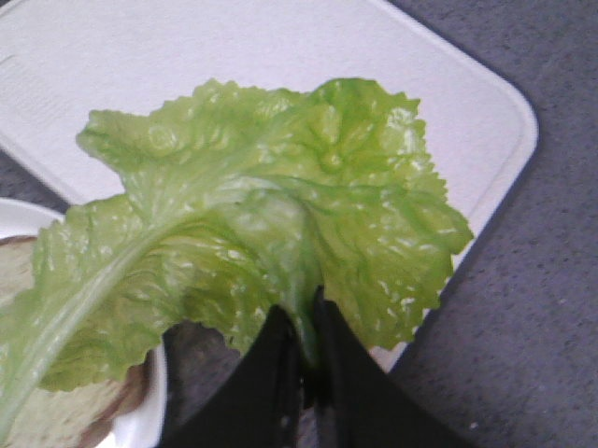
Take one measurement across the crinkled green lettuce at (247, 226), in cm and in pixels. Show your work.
Actual span ≈ 12.7 cm
Opposite edges: (34, 276), (443, 181)
Span in the image = sqrt((443 - 34)^2 + (276 - 181)^2) = 420 px
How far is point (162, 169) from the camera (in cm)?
13.7
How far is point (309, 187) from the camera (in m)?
0.13
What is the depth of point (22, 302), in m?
0.13
